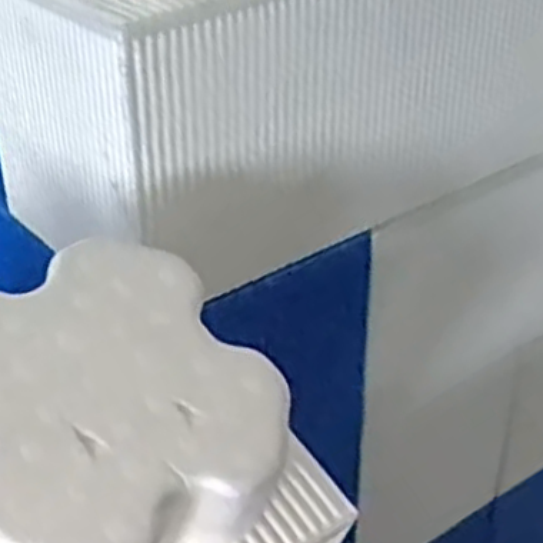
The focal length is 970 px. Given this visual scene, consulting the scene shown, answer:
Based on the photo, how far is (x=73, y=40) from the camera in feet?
1.39

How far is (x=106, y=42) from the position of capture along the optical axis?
0.40m

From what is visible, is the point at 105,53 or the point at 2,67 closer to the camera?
the point at 105,53

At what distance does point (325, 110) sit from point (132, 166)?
0.11 meters

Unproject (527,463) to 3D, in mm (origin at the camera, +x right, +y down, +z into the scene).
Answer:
(198, 149, 782)

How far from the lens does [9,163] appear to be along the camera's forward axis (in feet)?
1.74

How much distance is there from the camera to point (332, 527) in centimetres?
38.1

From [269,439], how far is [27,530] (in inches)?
3.45

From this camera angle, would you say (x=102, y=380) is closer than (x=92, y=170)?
Yes

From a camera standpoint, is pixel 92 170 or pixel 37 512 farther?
pixel 92 170

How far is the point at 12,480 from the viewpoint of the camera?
0.30 meters

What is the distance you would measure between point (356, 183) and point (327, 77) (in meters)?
0.06

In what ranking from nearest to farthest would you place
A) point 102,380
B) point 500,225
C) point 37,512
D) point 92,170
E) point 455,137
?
point 37,512 < point 102,380 < point 92,170 < point 455,137 < point 500,225

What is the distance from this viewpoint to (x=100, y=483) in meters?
0.31

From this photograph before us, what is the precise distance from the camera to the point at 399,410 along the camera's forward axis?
2.103ft

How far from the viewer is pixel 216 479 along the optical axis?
0.32 meters

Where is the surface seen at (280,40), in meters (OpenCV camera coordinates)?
(0.004, -0.108, 0.456)

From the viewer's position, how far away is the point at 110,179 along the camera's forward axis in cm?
43.9

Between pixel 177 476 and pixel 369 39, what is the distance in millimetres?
257

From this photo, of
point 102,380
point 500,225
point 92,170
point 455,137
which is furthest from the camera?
point 500,225

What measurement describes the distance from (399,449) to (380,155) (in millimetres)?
227

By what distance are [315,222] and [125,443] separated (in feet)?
0.75

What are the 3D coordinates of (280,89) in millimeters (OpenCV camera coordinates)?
(4, -87, 468)
